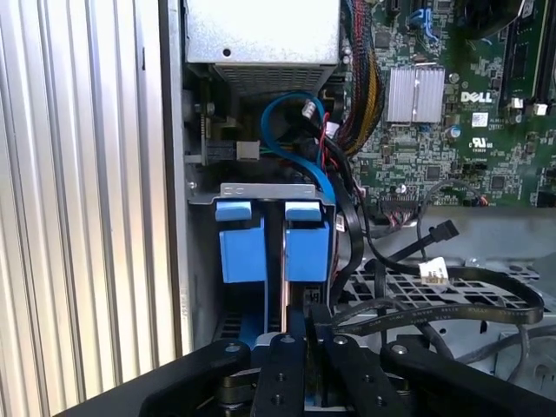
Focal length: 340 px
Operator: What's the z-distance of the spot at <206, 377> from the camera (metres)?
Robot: Approximately 0.095 metres
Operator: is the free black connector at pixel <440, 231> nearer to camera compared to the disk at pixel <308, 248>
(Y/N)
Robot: N
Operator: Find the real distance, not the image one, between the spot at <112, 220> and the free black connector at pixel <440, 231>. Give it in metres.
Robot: Approximately 0.289 metres
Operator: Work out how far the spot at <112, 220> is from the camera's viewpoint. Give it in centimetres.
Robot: Approximately 31.9 centimetres
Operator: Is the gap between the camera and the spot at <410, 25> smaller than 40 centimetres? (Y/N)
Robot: Y
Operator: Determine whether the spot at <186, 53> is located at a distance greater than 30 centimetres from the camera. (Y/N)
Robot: N
